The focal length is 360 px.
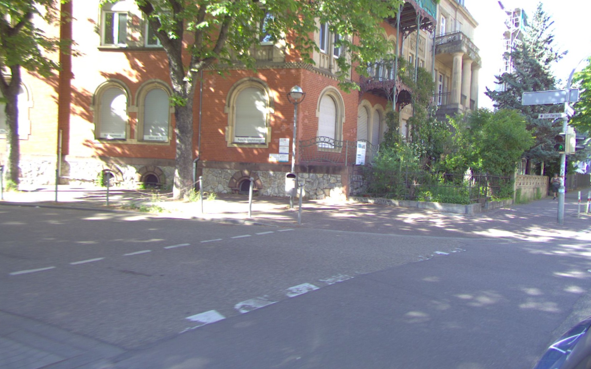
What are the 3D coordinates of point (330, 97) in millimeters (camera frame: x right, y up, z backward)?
(1556, 3807, -16032)

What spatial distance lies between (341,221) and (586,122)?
2517 cm

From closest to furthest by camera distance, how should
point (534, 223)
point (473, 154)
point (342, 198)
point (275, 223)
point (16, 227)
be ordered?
point (16, 227), point (275, 223), point (534, 223), point (342, 198), point (473, 154)

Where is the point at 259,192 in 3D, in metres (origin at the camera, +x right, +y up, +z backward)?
(-1.49, -0.32, -14.60)

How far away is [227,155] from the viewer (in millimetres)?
14861

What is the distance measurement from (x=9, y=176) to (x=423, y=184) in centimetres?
1521

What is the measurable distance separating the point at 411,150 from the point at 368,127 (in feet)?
16.8

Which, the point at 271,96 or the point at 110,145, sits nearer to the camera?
the point at 271,96

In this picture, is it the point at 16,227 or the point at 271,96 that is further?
the point at 271,96

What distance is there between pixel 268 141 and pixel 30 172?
1073cm

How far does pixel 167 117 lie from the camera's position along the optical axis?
15.6 metres

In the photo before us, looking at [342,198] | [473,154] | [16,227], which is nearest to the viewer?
[16,227]

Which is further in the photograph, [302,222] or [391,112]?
[391,112]

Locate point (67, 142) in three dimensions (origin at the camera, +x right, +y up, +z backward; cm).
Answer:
(-1028, 181, -1547)

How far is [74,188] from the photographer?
44.7 feet

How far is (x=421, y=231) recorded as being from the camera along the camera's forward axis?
29.2ft

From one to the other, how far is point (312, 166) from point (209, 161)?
4472 mm

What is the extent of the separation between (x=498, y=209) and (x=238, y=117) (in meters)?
10.7

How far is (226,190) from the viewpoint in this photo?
14.9m

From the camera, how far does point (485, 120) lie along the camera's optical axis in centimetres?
2034

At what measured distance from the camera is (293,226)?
28.5ft

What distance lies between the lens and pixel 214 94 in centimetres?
1487

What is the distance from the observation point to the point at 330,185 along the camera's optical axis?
13879mm
